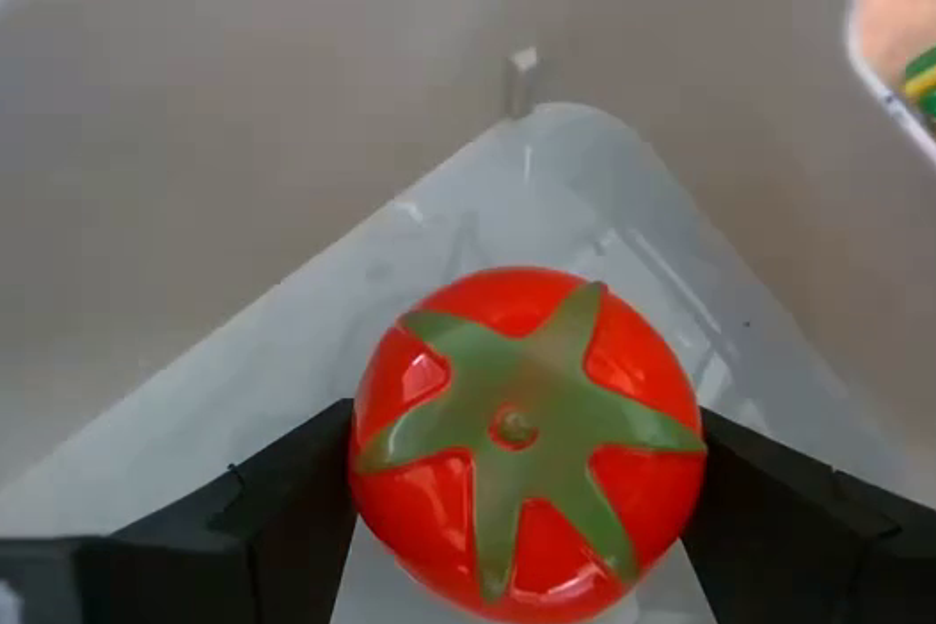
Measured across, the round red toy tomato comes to 1.7 inches.
